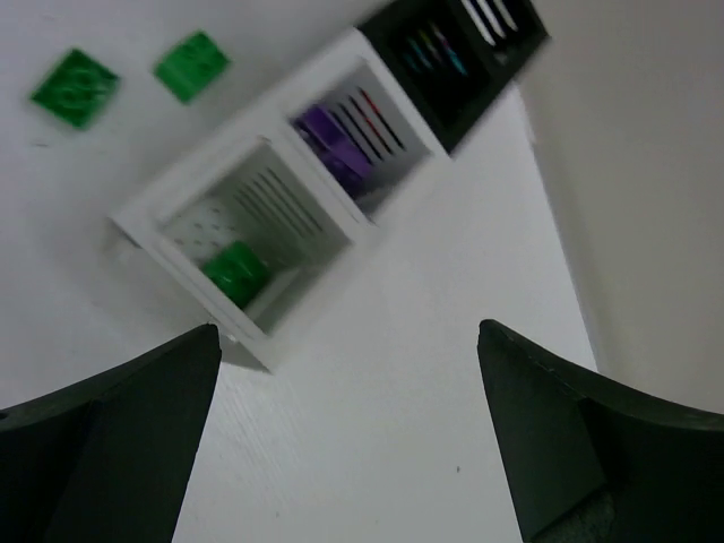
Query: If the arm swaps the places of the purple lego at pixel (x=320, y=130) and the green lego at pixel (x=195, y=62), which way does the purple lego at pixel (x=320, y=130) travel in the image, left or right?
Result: left
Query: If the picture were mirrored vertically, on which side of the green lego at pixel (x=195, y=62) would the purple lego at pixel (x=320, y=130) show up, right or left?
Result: right
